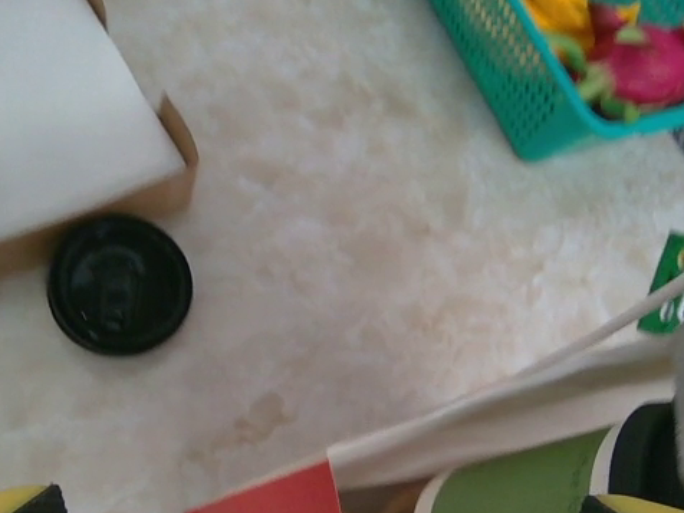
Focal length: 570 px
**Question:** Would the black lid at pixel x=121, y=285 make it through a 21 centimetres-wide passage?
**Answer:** yes

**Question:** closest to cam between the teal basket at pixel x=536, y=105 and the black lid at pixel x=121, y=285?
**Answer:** the black lid

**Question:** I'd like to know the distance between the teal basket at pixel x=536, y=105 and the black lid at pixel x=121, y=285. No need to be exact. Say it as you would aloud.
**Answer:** thirty-nine centimetres

